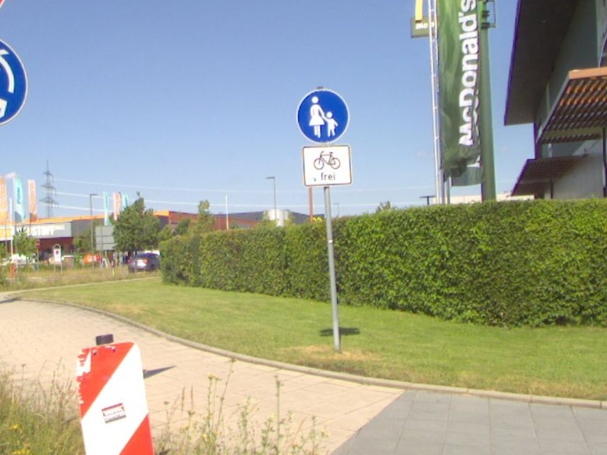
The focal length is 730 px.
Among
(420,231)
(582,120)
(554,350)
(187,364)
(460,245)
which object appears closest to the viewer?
(187,364)

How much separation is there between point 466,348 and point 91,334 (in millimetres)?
5489

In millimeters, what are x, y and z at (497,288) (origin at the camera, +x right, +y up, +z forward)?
(2622, -831, 10776)

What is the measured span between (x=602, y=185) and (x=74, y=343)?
59.4ft

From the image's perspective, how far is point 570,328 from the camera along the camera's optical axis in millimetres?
10402

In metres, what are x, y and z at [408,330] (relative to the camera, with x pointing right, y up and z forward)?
(1.41, -1.40, 10.61)

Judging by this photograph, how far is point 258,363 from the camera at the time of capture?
806cm

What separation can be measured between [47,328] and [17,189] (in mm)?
64714

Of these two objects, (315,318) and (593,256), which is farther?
(315,318)

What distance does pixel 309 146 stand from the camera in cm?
832

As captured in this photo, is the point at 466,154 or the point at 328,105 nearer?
the point at 328,105

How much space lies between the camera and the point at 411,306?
1239 centimetres

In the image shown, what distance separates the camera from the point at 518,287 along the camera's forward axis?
10.6 metres

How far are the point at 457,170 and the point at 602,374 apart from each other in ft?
62.9

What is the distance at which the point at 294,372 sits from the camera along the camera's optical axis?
7.70 m

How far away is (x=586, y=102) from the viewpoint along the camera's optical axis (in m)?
17.5

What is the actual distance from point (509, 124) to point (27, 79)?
51.7 m

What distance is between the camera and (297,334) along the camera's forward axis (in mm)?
10425

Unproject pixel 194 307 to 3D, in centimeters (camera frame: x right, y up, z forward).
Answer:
(-217, -152, 1434)

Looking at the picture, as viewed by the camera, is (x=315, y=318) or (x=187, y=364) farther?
(x=315, y=318)

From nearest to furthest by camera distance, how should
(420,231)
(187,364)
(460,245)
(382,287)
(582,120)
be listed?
(187,364) → (460,245) → (420,231) → (382,287) → (582,120)

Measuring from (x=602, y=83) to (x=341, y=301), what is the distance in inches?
256

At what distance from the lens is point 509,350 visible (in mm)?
8853
